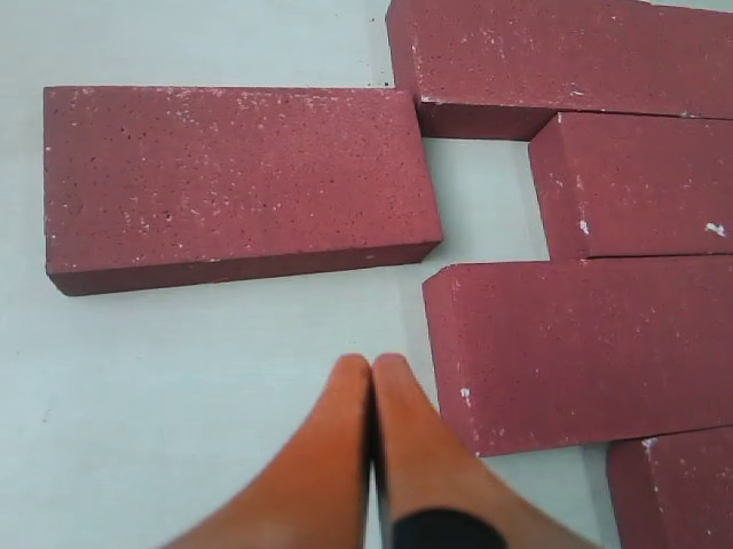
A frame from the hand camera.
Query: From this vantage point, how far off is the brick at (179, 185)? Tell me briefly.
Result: 0.346 m from the camera.
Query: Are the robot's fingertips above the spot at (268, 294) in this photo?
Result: No.
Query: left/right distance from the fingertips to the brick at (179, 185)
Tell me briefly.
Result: It comes to 0.115 m left.
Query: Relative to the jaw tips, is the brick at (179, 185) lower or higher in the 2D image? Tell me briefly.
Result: The brick at (179, 185) is higher in the 2D image.
